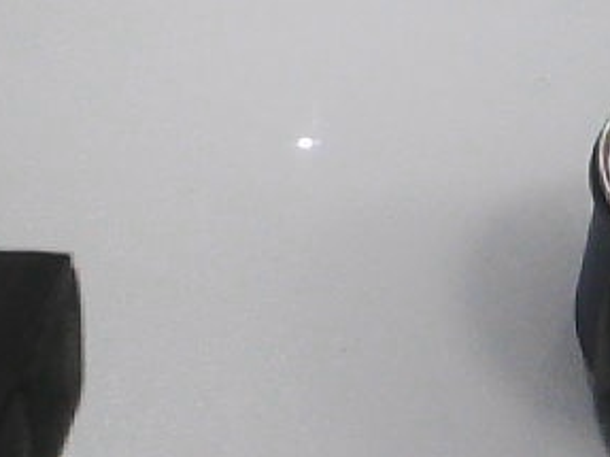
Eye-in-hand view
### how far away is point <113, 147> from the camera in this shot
around 56.6 cm

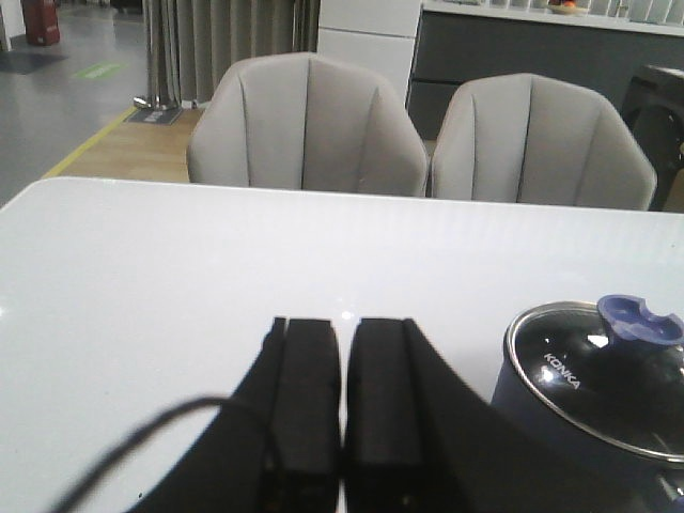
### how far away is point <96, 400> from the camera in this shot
around 44.9 cm

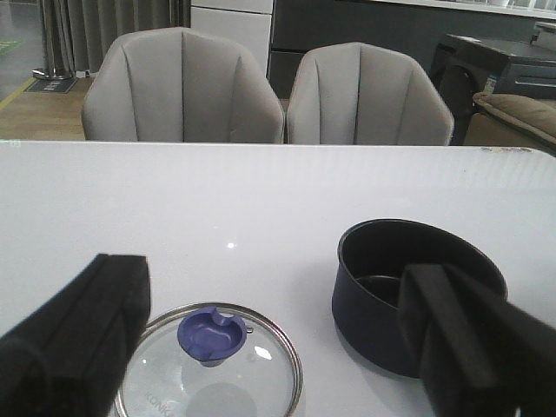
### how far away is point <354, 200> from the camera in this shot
around 73.9 cm

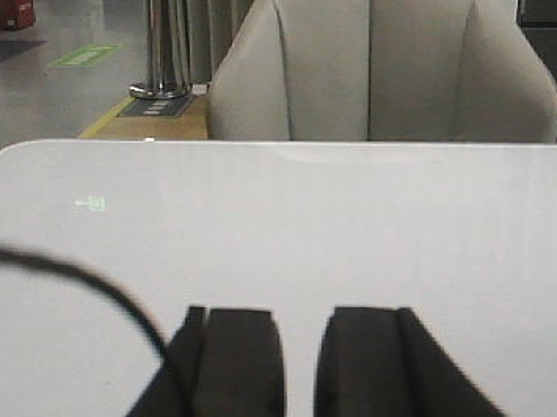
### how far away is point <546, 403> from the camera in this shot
around 42.5 cm

